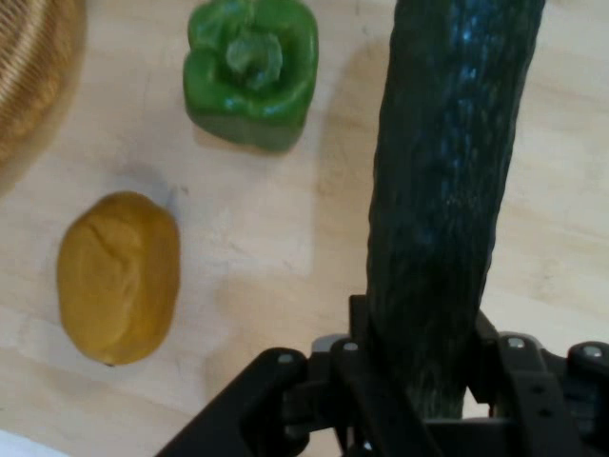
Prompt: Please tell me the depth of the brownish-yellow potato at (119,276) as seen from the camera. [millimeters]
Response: 290 millimetres

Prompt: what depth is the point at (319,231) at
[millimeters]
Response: 338 millimetres

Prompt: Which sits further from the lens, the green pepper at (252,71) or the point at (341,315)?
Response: the point at (341,315)

